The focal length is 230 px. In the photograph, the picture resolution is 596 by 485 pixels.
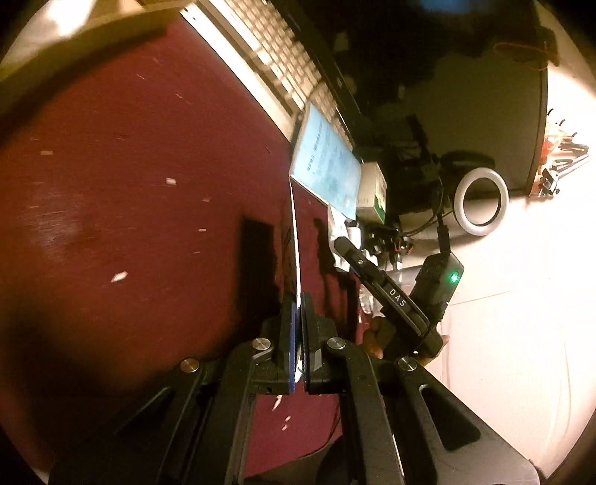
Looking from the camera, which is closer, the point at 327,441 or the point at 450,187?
the point at 327,441

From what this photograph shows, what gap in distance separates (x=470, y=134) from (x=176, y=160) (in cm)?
48.2

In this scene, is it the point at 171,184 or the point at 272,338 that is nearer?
the point at 272,338

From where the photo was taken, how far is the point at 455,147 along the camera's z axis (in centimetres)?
35.0

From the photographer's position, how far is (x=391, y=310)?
0.226 meters

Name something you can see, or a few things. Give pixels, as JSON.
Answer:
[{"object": "thin packet", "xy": [296, 239]}]

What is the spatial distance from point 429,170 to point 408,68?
0.195 metres

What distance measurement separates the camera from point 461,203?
15.08 inches

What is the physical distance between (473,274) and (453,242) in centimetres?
8.8

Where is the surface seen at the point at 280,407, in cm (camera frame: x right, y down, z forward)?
(-1.2, 13.1, 15.2)

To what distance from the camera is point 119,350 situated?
0.229 ft

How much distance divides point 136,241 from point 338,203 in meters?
0.287

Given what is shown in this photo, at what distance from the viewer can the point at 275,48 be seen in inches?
8.07

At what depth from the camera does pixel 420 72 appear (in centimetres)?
24.7

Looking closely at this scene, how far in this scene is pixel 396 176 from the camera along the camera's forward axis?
0.439 m

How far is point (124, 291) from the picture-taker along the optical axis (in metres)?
0.080

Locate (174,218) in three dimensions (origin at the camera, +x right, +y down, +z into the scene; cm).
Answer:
(-6.6, -1.4, 11.4)

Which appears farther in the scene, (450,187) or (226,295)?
(450,187)
